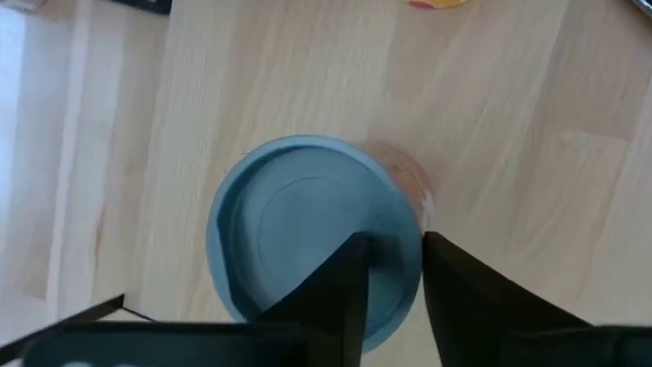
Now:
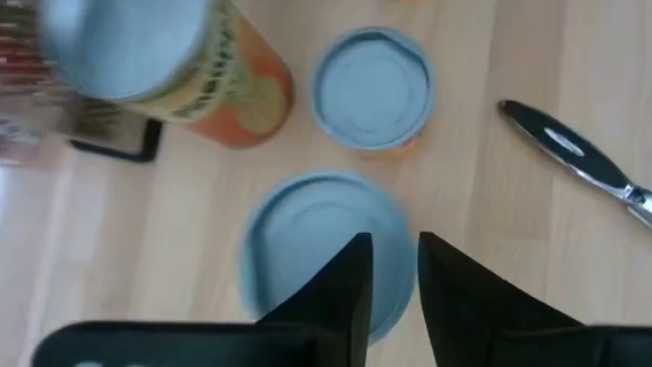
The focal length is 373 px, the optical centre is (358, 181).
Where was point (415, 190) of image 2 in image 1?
[475, 53]
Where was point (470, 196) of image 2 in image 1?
[546, 65]
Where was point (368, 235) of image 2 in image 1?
on the gripper
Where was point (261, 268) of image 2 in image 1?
moved
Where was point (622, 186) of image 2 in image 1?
out of view
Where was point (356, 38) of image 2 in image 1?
out of view
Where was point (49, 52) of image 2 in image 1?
out of view
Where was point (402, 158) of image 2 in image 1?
[465, 10]
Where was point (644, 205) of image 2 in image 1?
out of view
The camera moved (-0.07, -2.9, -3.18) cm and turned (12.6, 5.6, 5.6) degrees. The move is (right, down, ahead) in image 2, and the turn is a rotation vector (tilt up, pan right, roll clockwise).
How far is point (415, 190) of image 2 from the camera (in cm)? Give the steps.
In image 1: (475, 53)
Lens distortion: small
Corrected for the turn = (475, 53) rotated by (-12.6, -5.6, -5.6) degrees = (423, 133)
Disparity in y = 133 - 190 = -57 px
Pixels from centre = 133 - 181 = -48 px
Depth = (focal length * move down - pixels from centre * move ahead) / disparity = (373 * (-2.9) - (-48) * (-3.18)) / (-57) = (-1081.7 - 152.64) / (-57) = -1234.34 / (-57) = 21.7 cm
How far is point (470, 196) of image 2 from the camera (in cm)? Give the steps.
In image 1: (546, 65)
Lens distortion: small
Corrected for the turn = (546, 65) rotated by (-12.6, -5.6, -5.6) degrees = (488, 139)
Disparity in y = 139 - 196 = -57 px
Pixels from centre = 139 - 181 = -42 px
Depth = (focal length * move down - pixels from centre * move ahead) / disparity = (373 * (-2.9) - (-42) * (-3.18)) / (-57) = (-1081.7 - 133.56) / (-57) = -1215.26 / (-57) = 21.3 cm
